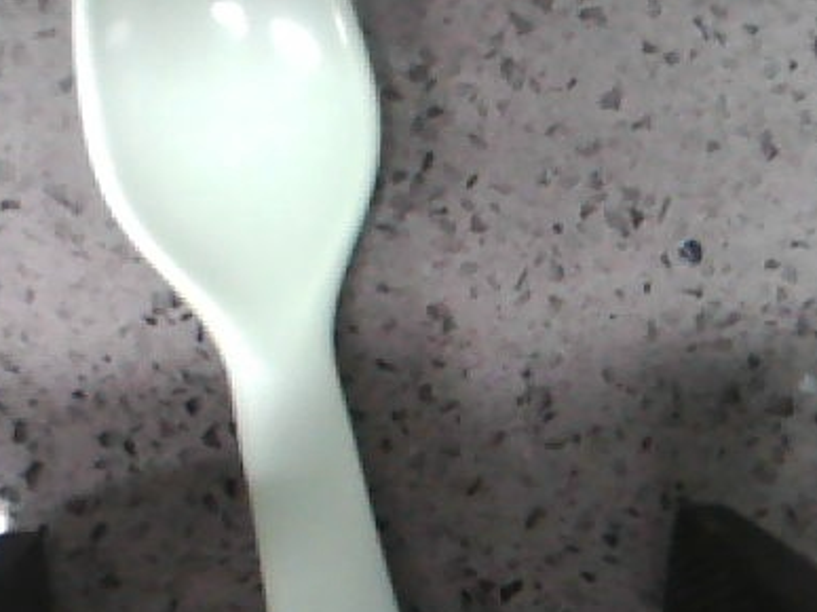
[INFO] the pale mint-green spoon at pixel (252, 159) alignment move from the gripper's centerline (inches): left: 0.5 and up: 1.8
[INFO] forward distance from the jaw tips along the approach axis to the pale mint-green spoon at pixel (252, 159) (inches): 0.6
